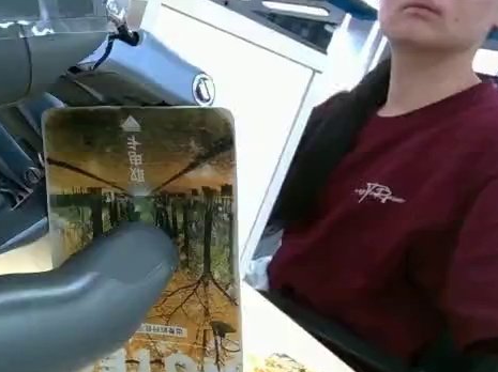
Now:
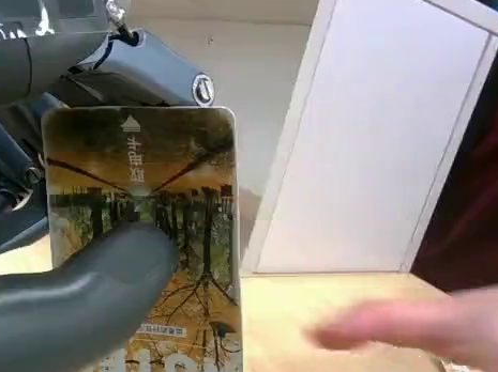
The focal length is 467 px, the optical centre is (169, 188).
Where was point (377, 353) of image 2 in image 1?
hidden
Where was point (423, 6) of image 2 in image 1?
[242, 45]
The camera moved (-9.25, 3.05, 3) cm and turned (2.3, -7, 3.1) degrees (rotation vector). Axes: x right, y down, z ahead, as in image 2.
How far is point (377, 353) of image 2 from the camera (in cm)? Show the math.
Same point in image 1: hidden, so can't triangulate
Estimated depth ≈ 29.1 cm
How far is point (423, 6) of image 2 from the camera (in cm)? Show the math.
Same point in image 1: (242, 45)
Lens distortion: small
With the camera's turn undone = (242, 45) rotated by (-2.3, 7, -3.1) degrees = (293, 57)
Shift in x = 293 − 423 = -130 px
Pixels from centre = 293 − 169 = 124 px
Depth = (focal length × move right − pixels from centre × move ahead) ÷ shift = (467 × (-9.25) − 124 × 3) ÷ (-130) = (-4319.75 − 372) ÷ (-130) = -4691.75 ÷ (-130) = 36.1 cm
